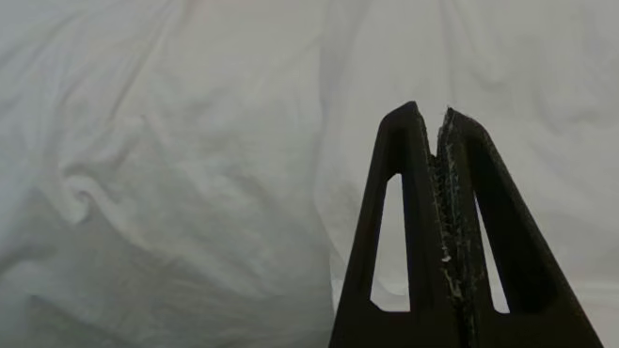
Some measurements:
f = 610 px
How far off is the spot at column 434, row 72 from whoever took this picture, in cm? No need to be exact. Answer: The spot at column 434, row 72 sits about 46 centimetres away.
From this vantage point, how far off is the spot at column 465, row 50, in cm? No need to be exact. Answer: About 46 centimetres from the camera.
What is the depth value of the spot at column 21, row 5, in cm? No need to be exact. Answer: Approximately 64 centimetres.
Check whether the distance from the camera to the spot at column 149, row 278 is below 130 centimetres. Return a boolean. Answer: true
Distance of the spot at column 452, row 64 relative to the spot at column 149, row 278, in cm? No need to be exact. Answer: Straight line: 35 centimetres.
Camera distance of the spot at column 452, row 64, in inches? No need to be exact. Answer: Depth: 18 inches.
